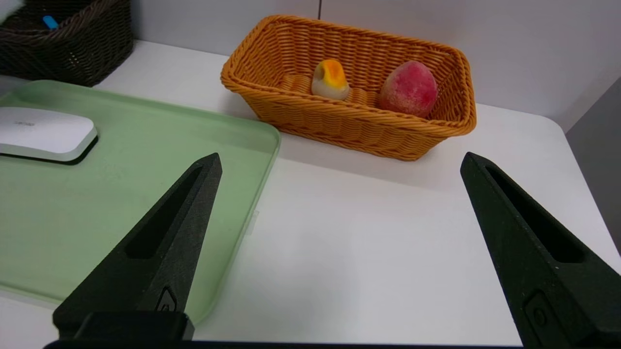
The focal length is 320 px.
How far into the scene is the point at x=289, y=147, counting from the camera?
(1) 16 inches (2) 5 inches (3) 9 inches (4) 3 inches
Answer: 1
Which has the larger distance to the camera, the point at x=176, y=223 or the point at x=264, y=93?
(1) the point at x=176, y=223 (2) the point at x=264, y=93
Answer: 2
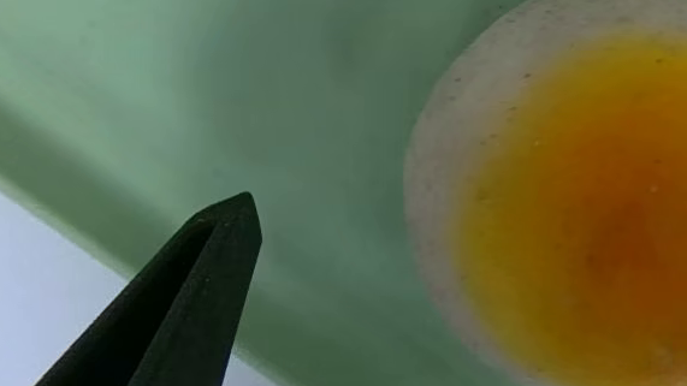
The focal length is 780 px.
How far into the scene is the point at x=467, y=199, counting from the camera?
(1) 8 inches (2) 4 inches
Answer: 2
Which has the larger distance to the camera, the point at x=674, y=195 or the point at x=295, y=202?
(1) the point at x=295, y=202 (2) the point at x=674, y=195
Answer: 1
